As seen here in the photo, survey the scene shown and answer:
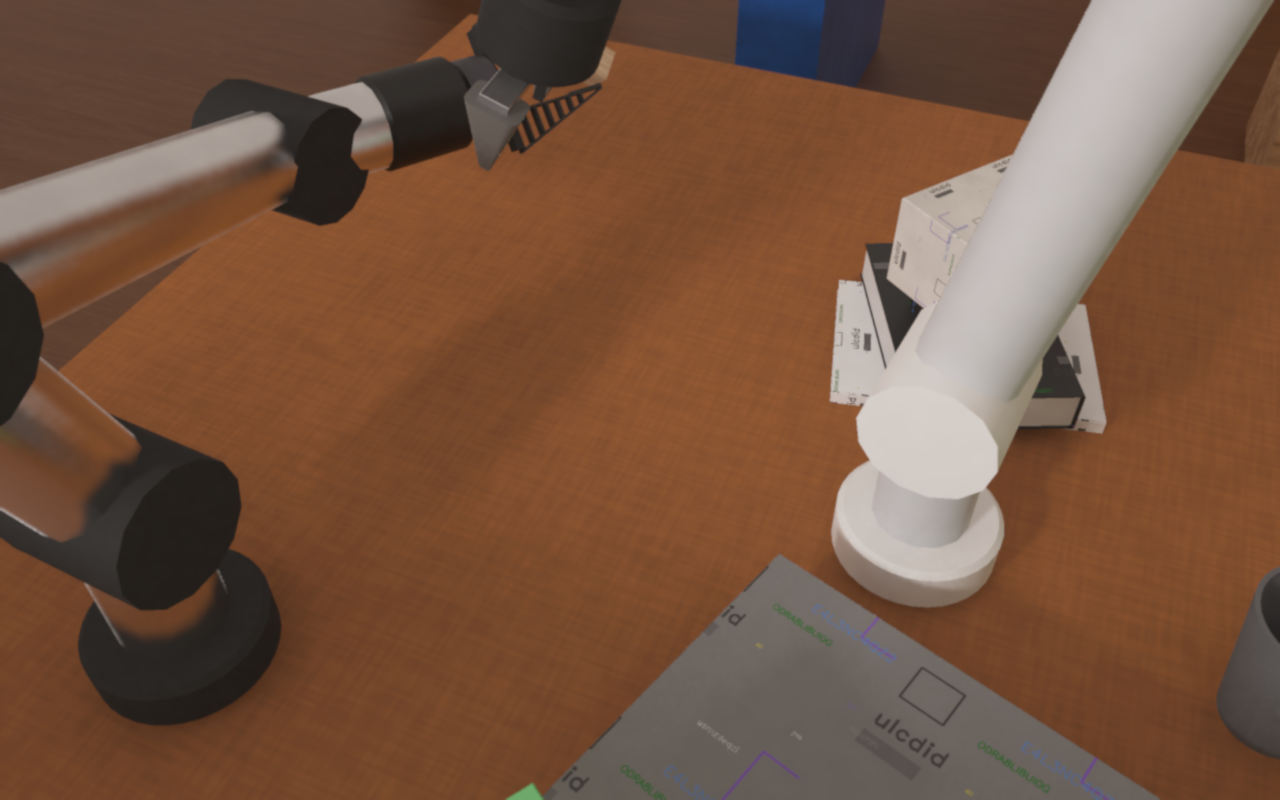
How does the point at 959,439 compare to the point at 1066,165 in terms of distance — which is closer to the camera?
the point at 1066,165

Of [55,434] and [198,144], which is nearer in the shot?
[55,434]

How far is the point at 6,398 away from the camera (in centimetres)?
44.7

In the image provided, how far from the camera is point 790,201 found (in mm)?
1015

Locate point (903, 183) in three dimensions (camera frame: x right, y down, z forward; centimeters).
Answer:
(24.6, -20.2, 103.6)

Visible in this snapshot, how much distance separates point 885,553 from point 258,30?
7.705 ft

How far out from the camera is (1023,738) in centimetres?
57.2

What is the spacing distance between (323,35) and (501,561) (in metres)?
2.149

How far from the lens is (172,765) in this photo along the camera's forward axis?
2.046 feet

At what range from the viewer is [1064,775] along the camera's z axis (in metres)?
0.557

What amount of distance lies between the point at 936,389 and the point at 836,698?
0.563ft

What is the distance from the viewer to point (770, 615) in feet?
2.054

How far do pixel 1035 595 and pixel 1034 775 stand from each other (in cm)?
16.8

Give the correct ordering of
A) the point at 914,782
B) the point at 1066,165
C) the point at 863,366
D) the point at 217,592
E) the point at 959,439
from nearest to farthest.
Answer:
1. the point at 1066,165
2. the point at 914,782
3. the point at 959,439
4. the point at 217,592
5. the point at 863,366

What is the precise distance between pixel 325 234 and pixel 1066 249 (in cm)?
67.3

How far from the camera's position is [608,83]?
117.2cm

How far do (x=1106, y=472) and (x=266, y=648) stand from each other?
1.866ft

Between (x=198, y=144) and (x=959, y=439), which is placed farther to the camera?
(x=198, y=144)

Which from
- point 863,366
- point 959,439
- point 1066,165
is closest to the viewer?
point 1066,165

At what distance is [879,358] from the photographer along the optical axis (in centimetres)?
84.6

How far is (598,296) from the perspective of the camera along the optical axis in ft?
3.014

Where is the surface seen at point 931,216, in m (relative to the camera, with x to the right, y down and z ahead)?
(0.195, -0.123, 0.743)

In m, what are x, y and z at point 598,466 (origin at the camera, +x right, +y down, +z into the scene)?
(-0.029, 0.047, 0.784)
